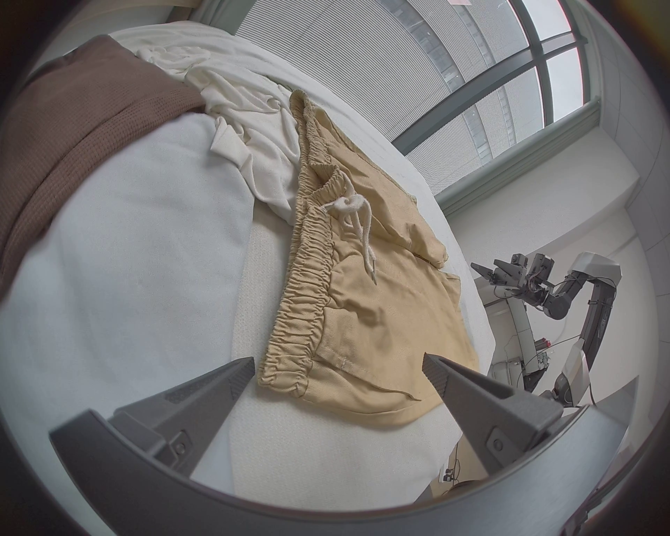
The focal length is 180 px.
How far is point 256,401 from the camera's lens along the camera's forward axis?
0.09 meters

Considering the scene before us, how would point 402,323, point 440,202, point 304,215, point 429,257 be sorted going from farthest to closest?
point 440,202 > point 429,257 > point 402,323 > point 304,215

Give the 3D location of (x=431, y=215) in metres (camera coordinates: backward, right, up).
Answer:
(-0.684, 0.408, 0.220)

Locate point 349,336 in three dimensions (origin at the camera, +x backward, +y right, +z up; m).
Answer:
(-0.126, 0.011, -0.049)

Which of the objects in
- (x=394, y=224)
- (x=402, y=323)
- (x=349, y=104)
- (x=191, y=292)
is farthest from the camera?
(x=349, y=104)

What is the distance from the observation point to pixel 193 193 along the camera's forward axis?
93 millimetres

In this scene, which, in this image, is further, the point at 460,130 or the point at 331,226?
the point at 460,130

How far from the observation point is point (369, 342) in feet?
0.47

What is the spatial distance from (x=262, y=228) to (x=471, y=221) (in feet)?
7.41

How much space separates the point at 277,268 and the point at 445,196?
76.64 inches

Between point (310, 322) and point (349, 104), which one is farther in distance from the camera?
point (349, 104)

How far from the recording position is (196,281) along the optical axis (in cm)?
8.5

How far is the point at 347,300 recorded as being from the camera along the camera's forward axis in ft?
0.44

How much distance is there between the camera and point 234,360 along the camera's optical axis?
0.274 ft

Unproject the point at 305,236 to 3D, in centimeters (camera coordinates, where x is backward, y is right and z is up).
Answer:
(-13.0, -2.1, 2.3)

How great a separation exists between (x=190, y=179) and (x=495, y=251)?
7.434ft

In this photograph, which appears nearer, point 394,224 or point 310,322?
point 310,322

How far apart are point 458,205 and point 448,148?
26.17 inches

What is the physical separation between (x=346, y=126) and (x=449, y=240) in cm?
66.2

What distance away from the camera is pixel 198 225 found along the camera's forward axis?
0.09 metres

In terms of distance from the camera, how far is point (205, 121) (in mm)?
100

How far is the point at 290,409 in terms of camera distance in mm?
94

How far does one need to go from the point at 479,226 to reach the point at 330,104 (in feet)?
6.46
